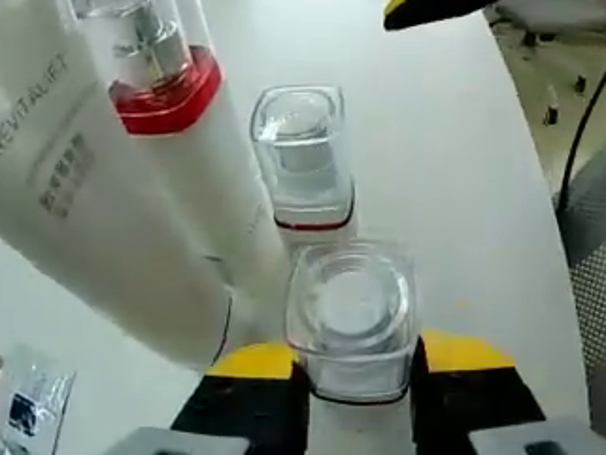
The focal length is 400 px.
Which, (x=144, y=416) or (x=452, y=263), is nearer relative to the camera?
(x=144, y=416)

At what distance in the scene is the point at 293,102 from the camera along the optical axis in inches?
4.79

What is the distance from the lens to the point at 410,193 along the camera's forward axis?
24.8 cm

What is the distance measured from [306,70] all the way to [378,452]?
1.021 feet

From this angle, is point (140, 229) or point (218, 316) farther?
point (218, 316)

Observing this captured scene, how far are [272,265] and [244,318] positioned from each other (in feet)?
0.109

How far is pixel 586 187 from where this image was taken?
0.673 ft

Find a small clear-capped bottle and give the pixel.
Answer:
[350, 310]

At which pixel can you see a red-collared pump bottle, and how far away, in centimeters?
(161, 63), 11.6 centimeters

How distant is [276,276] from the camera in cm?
22.4

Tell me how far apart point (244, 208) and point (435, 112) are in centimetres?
18.9

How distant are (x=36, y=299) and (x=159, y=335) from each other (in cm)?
17.2

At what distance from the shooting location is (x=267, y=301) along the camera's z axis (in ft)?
0.719

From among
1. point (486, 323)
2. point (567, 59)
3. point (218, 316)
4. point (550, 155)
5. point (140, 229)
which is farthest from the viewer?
point (567, 59)

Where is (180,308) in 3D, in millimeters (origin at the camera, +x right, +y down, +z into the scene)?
(-44, 30, 139)

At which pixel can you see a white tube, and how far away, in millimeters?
(42, 174), 77 millimeters

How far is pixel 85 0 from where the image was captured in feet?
0.319

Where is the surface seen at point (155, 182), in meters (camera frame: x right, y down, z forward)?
(-0.050, -0.014, 0.128)

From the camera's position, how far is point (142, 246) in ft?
0.382

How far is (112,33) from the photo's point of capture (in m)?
0.099

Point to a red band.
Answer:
(316, 227)
